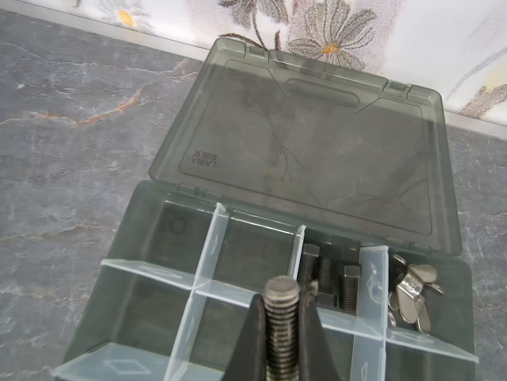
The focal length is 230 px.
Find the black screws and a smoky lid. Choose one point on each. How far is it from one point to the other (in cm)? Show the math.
Black screws: at (327, 277), depth: about 20.9 cm
Smoky lid: at (316, 134), depth: about 27.7 cm
Difference in the image plane: about 13.5 cm
Depth difference = 27.7 - 20.9 = 6.8 cm
Total distance = sqrt(difference in the image plane^2 + depth difference^2) = sqrt(13.5^2 + 6.8^2) = 15.1 cm
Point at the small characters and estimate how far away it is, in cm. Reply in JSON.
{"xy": [210, 154], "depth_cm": 25.7}
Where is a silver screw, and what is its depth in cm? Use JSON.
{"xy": [282, 332], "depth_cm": 7.1}
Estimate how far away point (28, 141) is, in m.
0.251
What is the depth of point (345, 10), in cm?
24.9
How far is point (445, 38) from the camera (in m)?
0.249
